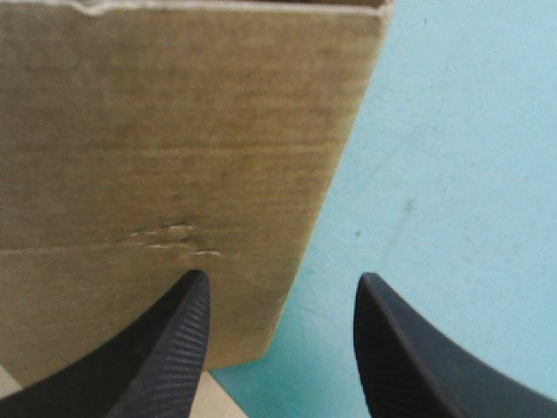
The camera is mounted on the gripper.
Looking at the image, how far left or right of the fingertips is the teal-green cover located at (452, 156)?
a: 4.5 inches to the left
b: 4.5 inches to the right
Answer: b: 4.5 inches to the right
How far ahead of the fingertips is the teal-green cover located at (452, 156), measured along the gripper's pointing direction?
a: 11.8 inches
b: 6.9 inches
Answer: b: 6.9 inches
